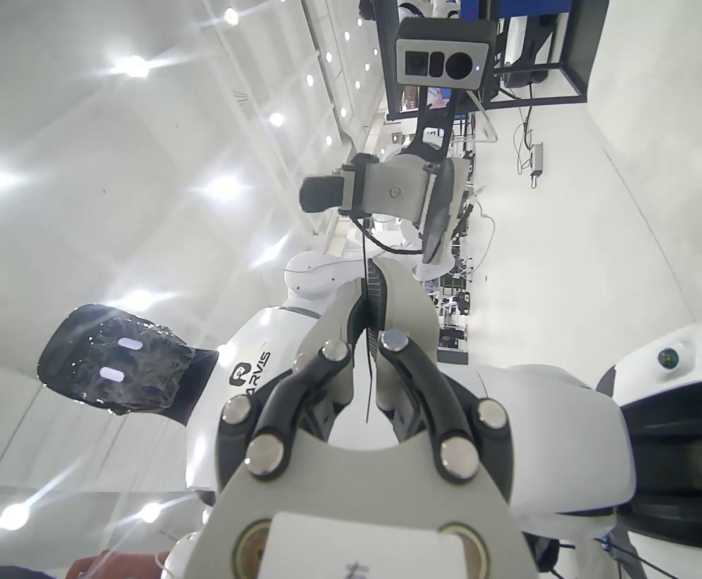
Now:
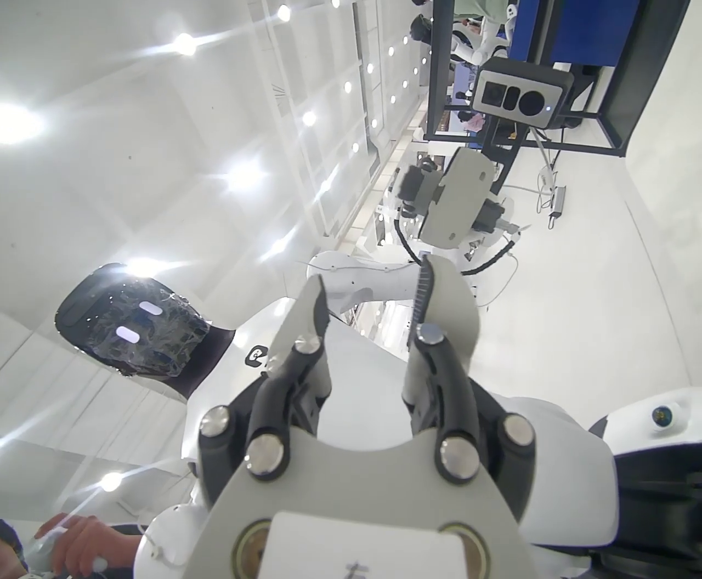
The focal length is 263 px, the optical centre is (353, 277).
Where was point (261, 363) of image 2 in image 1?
[245, 380]
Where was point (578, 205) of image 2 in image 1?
[558, 160]
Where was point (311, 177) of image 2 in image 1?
[290, 178]
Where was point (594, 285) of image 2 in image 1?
[585, 236]
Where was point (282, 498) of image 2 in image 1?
on the gripper
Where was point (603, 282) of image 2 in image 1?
[594, 232]
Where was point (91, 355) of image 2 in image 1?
[81, 400]
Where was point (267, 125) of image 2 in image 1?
[235, 134]
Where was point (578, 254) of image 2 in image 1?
[565, 208]
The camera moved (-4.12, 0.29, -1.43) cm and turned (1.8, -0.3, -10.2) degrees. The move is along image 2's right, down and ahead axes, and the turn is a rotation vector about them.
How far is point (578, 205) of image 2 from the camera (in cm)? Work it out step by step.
Same point in image 1: (558, 160)
Lens distortion: too large to triangulate
Estimated depth ≈ 199.3 cm
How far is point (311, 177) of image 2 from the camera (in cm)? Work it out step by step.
Same point in image 1: (290, 178)
Lens distortion: small
With the camera's turn undone = (290, 178) rotated by (-1.8, 0.3, 10.2) degrees = (310, 178)
Shift in x = 310 - 311 = -1 px, too small to triangulate
Estimated depth ≈ 514.2 cm
